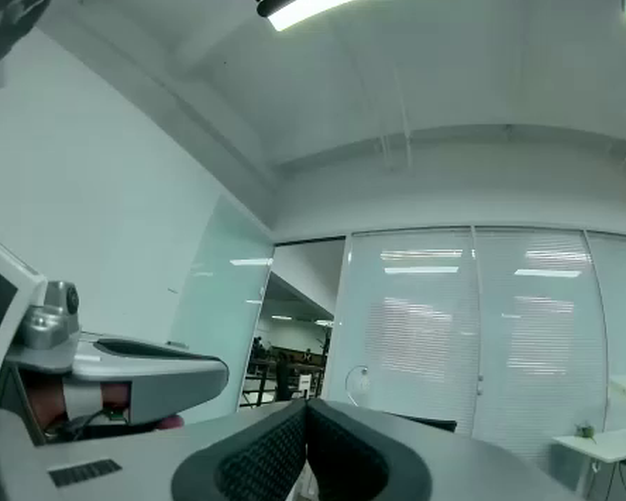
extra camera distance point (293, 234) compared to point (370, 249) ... 0.47 metres.
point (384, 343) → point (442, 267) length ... 0.72 metres.
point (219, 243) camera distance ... 1.83 metres.
